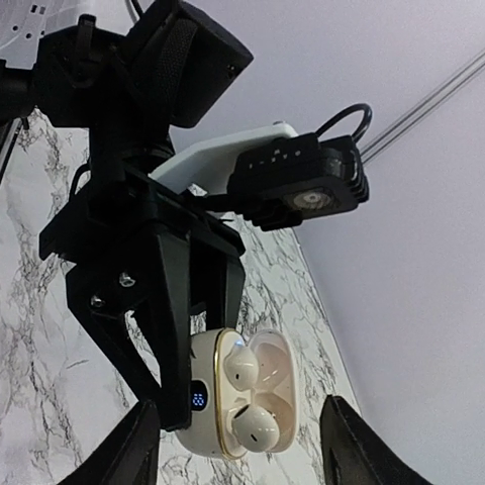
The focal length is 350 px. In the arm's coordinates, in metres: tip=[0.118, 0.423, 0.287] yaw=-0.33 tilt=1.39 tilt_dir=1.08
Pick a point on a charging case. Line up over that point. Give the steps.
Charging case: at (209, 437)
Where the gripper would land: (34, 476)
Gap right in the picture ≈ 0.011 m
Gap up in the picture ≈ 0.004 m
Picture right, in the arm's axes = (cos(yaw), sin(yaw)) = (cos(-0.33), sin(-0.33)) = (0.946, -0.324)
Picture up, in the arm's axes = (-sin(yaw), cos(yaw)) = (0.324, 0.946)
Move = gap right × picture right + gap up × picture up = 0.011 × (0.946, -0.324) + 0.004 × (0.324, 0.946) = (0.012, 0.000) m
New position = tip + move = (0.118, 0.423) + (0.012, 0.000) = (0.130, 0.423) m
Distance to move = √(0.012² + 0.000²) = 0.012 m
Already lined up (within 0.02 m)? 0.012 < 0.02, so yes
